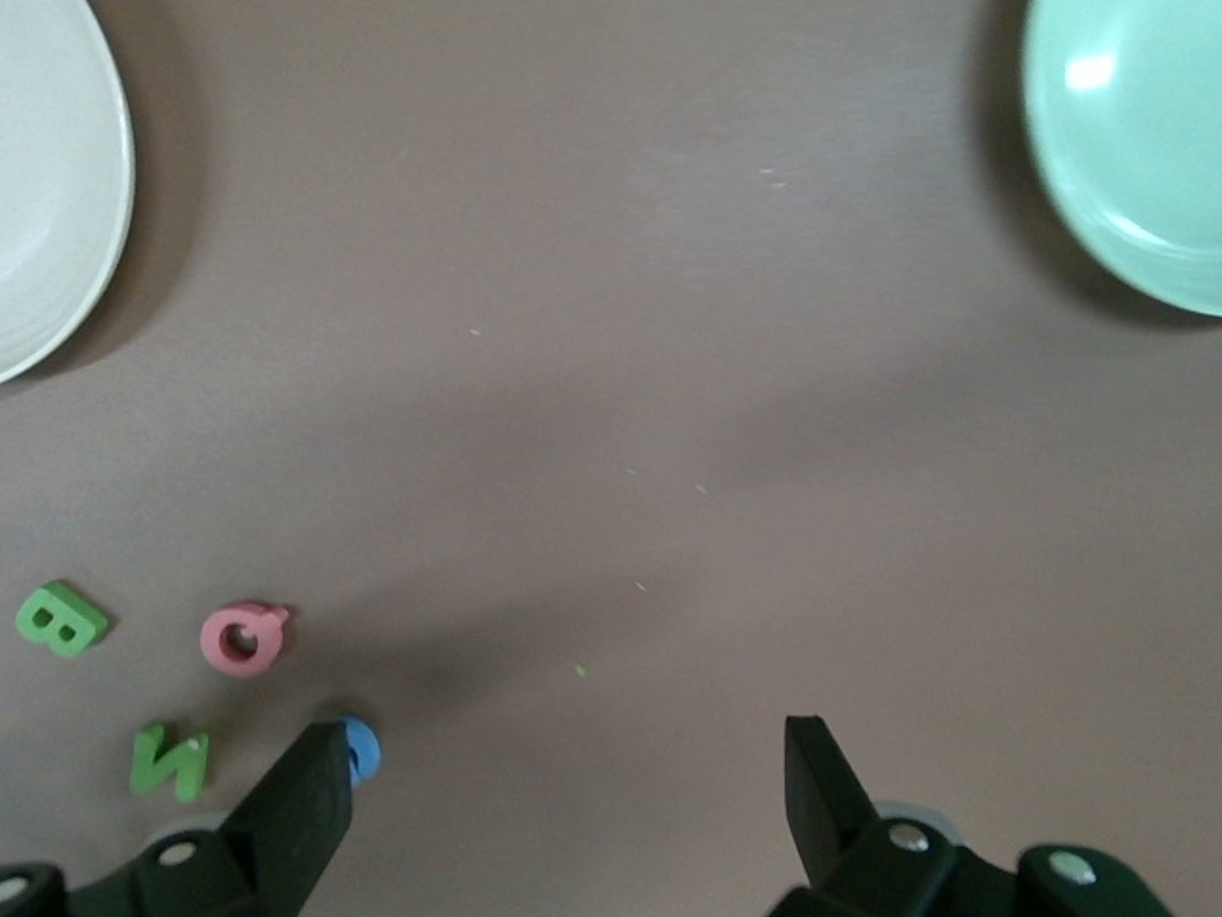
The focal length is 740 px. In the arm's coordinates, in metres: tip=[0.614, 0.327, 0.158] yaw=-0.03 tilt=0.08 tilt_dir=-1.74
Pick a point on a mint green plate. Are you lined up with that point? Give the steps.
Mint green plate: pixel (1121, 75)
Going straight down, the gripper lands at: (591, 527)
Error right in the picture ≈ 0.206 m
Error up in the picture ≈ 0.177 m
Picture right, in the arm's axes = (cos(yaw), sin(yaw)) = (cos(-0.03), sin(-0.03)) = (1.000, -0.030)
Picture up, in the arm's axes = (-sin(yaw), cos(yaw)) = (0.030, 1.000)
Move = error right × picture right + error up × picture up = 0.206 × (1.000, -0.030) + 0.177 × (0.030, 1.000) = (0.211, 0.171) m
New position = tip + move = (0.614, 0.327) + (0.211, 0.171) = (0.825, 0.498) m
Length of the move = √(0.211² + 0.171²) = 0.272 m
Lined up (within 0.02 m)? 0.272 ≥ 0.02, so no
